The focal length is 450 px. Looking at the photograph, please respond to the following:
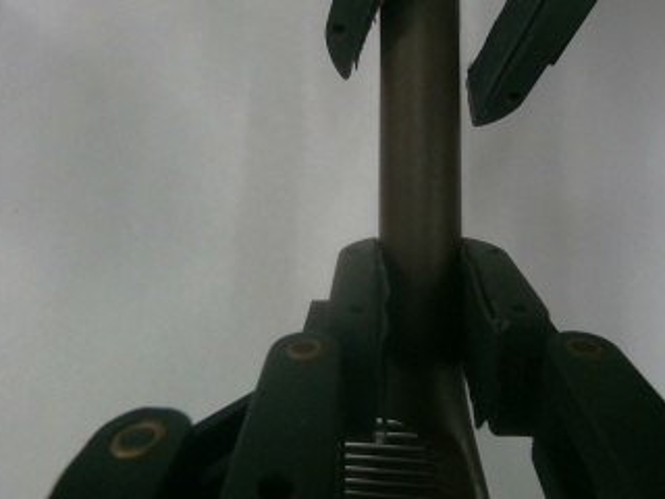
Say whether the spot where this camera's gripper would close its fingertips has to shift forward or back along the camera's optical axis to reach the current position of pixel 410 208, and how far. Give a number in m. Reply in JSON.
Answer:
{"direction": "back", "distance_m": 0.027}

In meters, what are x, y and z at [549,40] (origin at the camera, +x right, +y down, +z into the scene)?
(0.048, -0.047, 0.096)

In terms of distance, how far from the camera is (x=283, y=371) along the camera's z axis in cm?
6.4

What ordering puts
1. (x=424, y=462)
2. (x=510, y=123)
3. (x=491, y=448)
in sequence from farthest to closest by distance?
(x=510, y=123) → (x=491, y=448) → (x=424, y=462)

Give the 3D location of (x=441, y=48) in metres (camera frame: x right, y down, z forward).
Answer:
(0.021, -0.039, 0.086)

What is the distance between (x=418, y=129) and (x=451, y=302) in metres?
0.03

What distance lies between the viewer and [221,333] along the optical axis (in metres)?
0.17

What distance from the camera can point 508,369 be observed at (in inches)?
2.69

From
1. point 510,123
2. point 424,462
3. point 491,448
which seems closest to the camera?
point 424,462

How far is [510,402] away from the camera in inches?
2.75

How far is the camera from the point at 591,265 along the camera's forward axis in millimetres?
168

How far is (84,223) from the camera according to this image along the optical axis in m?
0.18

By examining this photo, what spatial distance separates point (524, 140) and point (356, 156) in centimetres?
6.9

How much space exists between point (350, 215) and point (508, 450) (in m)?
0.10

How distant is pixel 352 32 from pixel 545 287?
124mm

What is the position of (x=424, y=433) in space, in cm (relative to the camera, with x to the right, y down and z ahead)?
(1.7, 3.4, 8.3)

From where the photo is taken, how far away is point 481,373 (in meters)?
0.08

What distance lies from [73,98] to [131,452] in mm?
169

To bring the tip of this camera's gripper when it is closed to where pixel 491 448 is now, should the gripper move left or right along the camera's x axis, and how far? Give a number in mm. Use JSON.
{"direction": "right", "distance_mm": 37}

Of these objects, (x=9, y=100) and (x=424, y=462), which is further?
(x=9, y=100)

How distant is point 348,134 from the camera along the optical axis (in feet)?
0.59

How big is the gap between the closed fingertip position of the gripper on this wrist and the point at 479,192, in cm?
7.9

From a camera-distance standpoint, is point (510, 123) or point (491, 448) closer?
point (491, 448)

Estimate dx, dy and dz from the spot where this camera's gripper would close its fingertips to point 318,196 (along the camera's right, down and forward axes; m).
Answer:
(-0.026, -0.028, 0.064)

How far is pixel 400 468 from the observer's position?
0.264 feet

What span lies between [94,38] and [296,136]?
0.292 feet
